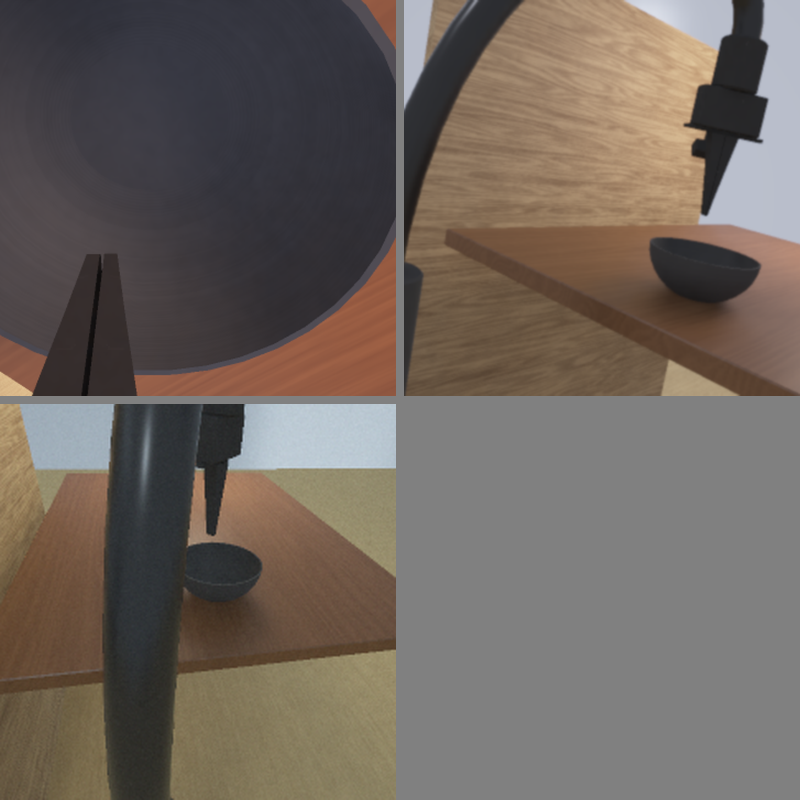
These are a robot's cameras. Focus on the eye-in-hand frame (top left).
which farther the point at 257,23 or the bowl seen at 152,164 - the bowl seen at 152,164
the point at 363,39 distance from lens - 14.8 centimetres
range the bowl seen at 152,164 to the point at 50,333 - 8.3 centimetres
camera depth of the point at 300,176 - 21.2 centimetres
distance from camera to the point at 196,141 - 22.1 centimetres
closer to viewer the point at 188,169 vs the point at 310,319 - the point at 310,319
